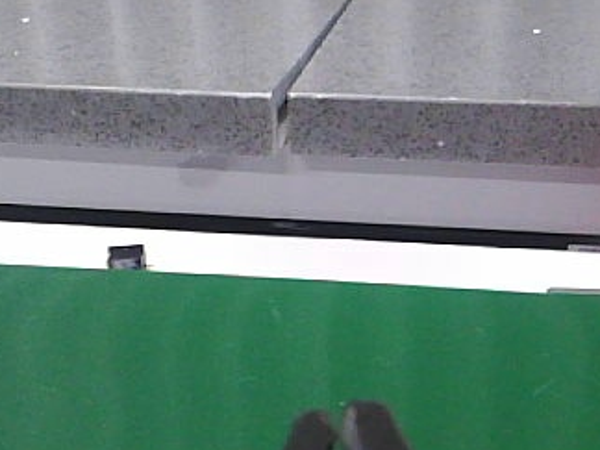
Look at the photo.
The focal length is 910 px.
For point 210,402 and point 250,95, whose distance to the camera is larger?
Point 250,95.
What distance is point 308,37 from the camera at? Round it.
65 centimetres.
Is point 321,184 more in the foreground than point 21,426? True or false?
False.
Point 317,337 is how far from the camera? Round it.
35 centimetres.
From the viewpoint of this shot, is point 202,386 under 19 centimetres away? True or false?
False.
